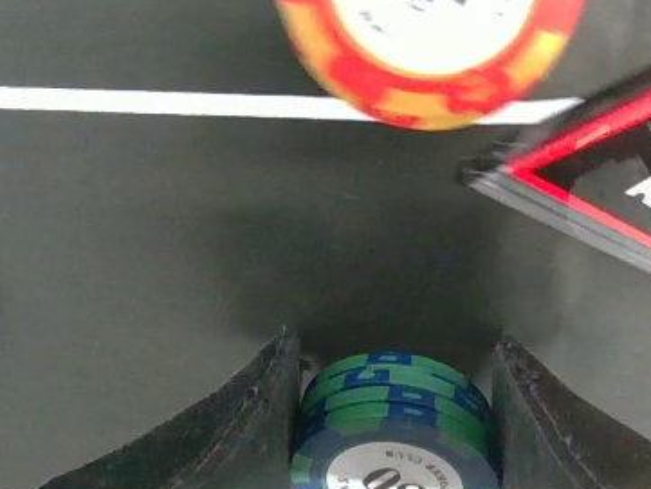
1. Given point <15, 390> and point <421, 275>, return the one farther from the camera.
point <15, 390>
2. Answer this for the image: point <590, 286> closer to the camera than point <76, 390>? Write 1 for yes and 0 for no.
1
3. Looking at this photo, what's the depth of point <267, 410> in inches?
approx. 4.3 inches
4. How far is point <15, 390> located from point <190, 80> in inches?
approx. 3.9 inches
